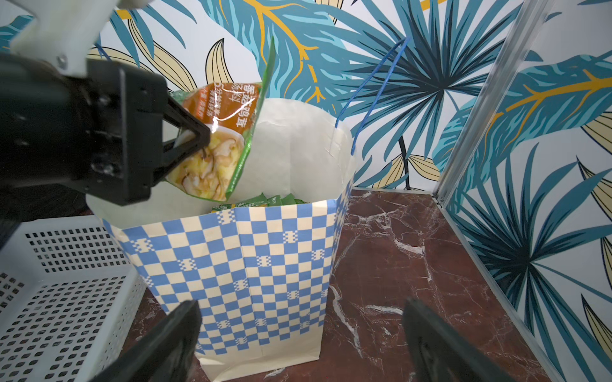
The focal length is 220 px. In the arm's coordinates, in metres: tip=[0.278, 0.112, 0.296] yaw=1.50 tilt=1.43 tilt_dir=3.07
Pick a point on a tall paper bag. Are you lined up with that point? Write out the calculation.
Tall paper bag: at (265, 264)
Where the gripper would land if it went straight down: below the picture
Gap right in the picture ≈ -0.031 m
Gap up in the picture ≈ 0.068 m
Picture right, in the arm's axes = (cos(yaw), sin(yaw)) = (cos(1.50), sin(1.50)) = (0.071, 0.997)
Picture up, in the arm's axes = (-sin(yaw), cos(yaw)) = (-0.997, 0.071)
Move = gap right × picture right + gap up × picture up = -0.031 × (0.071, 0.997) + 0.068 × (-0.997, 0.071) = (-0.070, -0.026) m
New position = tip + move = (0.278, 0.112) + (-0.070, -0.026) = (0.208, 0.086) m
Length of the move = √((-0.070)² + (-0.026)²) = 0.075 m
Lined up (within 0.02 m)? 0.075 ≥ 0.02, so no
